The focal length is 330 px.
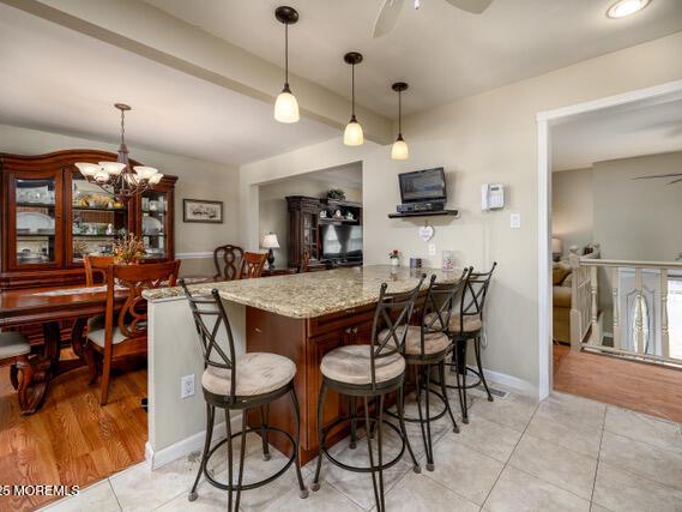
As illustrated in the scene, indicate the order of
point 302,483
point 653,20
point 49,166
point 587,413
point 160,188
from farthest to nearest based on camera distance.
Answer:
point 160,188 > point 49,166 > point 587,413 > point 653,20 > point 302,483

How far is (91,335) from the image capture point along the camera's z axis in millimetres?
2509

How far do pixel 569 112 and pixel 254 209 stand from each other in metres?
4.35

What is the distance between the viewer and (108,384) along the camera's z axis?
2.48 meters

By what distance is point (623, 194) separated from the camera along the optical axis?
5177 mm

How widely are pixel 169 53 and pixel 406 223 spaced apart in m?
2.31

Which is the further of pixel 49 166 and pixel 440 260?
pixel 49 166

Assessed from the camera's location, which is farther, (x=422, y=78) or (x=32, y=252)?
(x=32, y=252)

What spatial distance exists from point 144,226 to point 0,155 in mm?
1474

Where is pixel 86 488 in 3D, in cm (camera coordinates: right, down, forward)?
(-123, 113, 162)

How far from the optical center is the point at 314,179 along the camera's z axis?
6243 millimetres

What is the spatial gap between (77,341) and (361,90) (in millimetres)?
3245

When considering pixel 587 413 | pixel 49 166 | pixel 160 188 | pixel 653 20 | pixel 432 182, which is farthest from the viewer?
pixel 160 188

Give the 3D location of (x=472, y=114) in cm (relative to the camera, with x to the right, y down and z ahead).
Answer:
(115, -122, 283)

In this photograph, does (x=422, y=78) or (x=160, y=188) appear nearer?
(x=422, y=78)

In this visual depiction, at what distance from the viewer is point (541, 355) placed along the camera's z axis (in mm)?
2485

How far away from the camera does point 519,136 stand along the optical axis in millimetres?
2557

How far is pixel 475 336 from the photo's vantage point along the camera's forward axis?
2.25m

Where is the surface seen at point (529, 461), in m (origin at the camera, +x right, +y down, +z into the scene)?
(1.02, 1.11, 1.77)

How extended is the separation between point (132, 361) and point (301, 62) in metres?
3.03

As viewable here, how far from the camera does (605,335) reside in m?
5.18

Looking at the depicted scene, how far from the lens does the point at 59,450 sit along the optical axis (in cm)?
191

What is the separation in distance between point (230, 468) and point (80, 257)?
376 centimetres
